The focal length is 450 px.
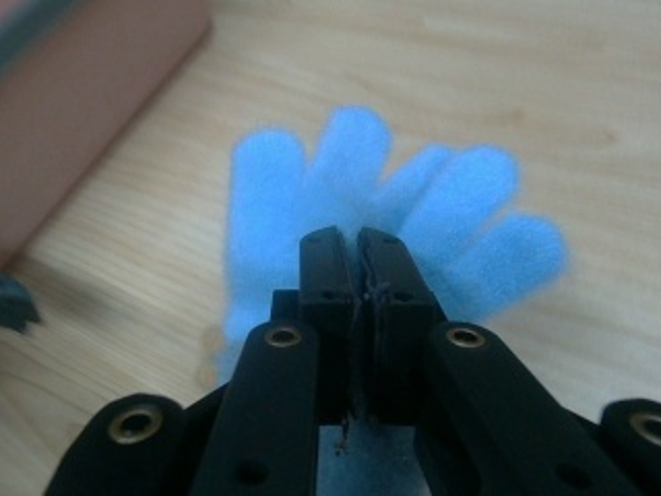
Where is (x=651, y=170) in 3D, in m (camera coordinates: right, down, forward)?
(0.141, -0.034, 0.206)

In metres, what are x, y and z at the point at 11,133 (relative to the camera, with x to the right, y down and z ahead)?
(-0.144, -0.052, 0.192)

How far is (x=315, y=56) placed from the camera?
0.272m

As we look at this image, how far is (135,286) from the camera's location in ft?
0.672

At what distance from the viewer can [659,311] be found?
6.87 inches

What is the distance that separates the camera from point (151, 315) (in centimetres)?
19.6

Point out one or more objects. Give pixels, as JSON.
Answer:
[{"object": "light blue glove", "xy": [383, 197]}]

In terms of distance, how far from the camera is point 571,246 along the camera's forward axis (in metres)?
0.191

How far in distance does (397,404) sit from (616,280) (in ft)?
0.468

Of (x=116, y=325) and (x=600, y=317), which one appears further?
(x=116, y=325)

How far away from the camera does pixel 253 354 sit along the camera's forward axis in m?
0.070

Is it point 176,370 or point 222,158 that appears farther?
point 222,158

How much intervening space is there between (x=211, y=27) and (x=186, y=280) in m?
0.192

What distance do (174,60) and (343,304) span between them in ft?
0.827

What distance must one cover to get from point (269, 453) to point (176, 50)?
0.921 ft

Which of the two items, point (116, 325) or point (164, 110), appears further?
point (164, 110)

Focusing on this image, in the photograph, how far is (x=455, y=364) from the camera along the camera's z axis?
6.8cm

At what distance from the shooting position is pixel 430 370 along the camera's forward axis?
73mm
